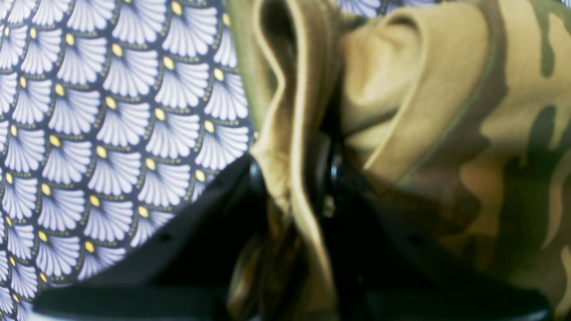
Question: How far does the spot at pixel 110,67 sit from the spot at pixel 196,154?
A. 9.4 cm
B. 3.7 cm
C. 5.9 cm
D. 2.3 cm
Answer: C. 5.9 cm

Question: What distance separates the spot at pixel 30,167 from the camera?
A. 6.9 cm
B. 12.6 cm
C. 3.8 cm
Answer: B. 12.6 cm

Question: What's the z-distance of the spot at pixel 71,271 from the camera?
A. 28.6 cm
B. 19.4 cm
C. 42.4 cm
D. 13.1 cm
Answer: D. 13.1 cm

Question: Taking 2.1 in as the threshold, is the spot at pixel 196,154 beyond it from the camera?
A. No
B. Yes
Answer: B. Yes

